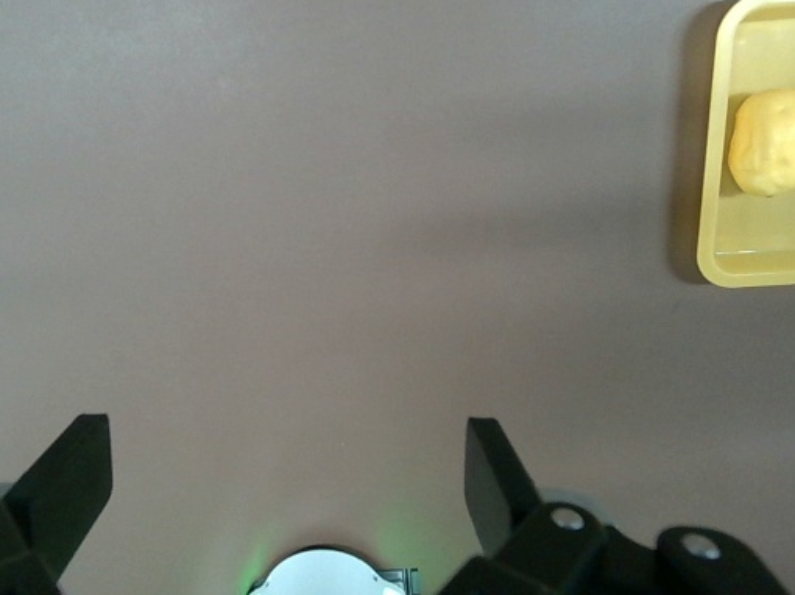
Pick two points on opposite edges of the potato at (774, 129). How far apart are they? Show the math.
Physical size: about 8.9 cm
Edge pixels: (774, 89), (774, 193)
Size in pixels = 193 - 89 = 104 px
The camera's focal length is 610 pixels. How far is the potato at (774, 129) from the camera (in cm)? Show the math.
Distance = focal length * physical size / size in pixels = 610 * 8.9 / 104 = 52.2 cm
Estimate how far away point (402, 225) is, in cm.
58.5
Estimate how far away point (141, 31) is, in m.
0.551
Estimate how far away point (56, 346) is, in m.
0.640
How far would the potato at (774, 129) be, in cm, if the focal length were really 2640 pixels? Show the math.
Distance = focal length * physical size / size in pixels = 2640 * 8.9 / 104 = 225.9 cm
